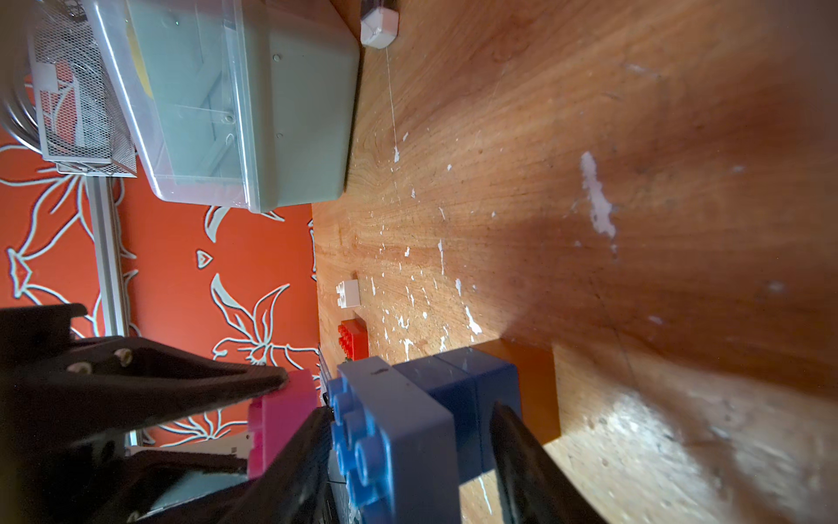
(1) To get my fingers lined up with the blue block at 391,426, which way and how far do I move sideways?
Solution: 0.5 cm left.
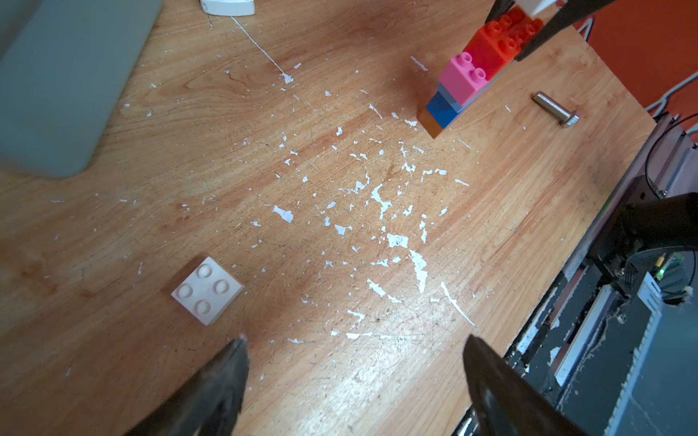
(2) To get my fingers lined up with the white lego brick at 209,289, which way and how far do I move sideways?
[A] 10.2 cm left [B] 10.2 cm right
Solution: A
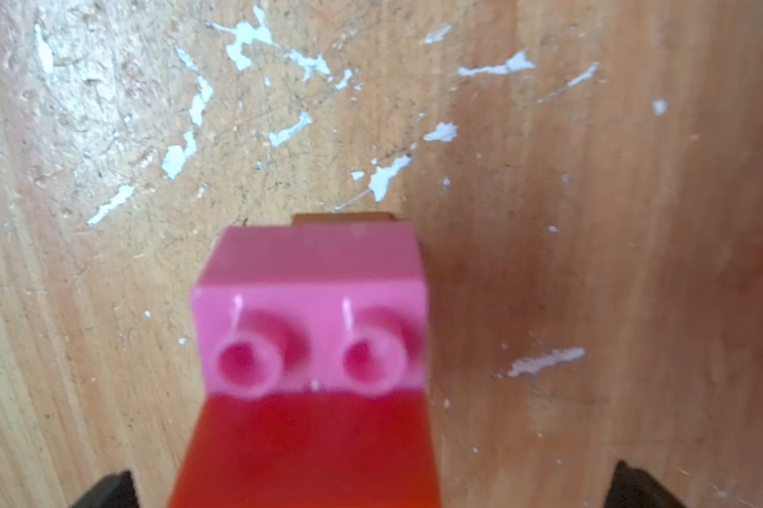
(3) To get my fingers lined up with the pink block at 308,300, which way and how far do I move sideways?
Solution: 0.9 cm left.
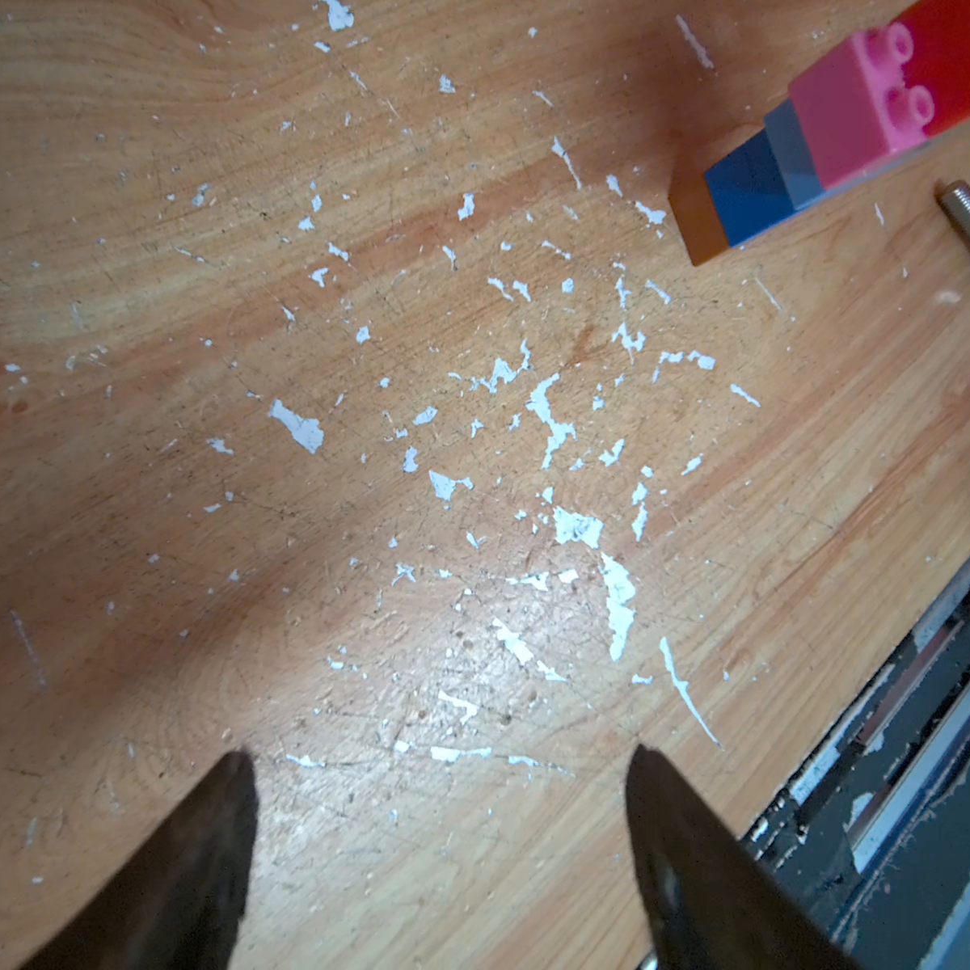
(4) To get my fingers lined up with the pink brick at 864,115, which way and how far do I move sideways?
[A] 11.9 cm left [B] 11.9 cm right
Solution: B
